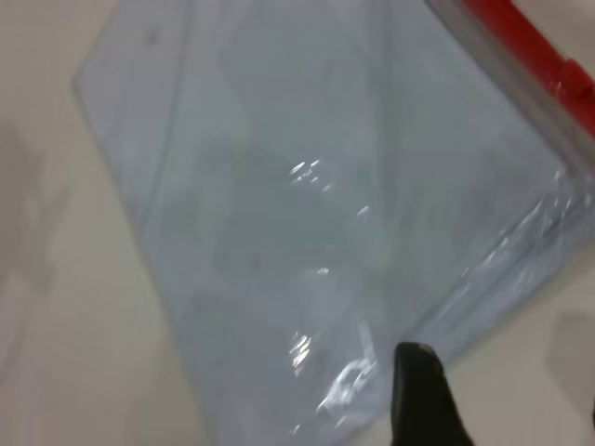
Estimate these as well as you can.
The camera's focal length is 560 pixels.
| real distance pixel (334,218) to the bag seen at (307,186) (centimeters) | 2.1 |
| the bag seen at (307,186) depth (from camera) (centimeters) | 25.6 |
| 3D distance between pixel (99,411) and pixel (337,23) (centimeters) | 26.9 |
| pixel (99,411) range from camera (centimeters) | 35.5 |
| distance camera to pixel (337,23) (centimeters) | 25.2 |
| depth of pixel (31,257) (centimeters) | 42.4 |
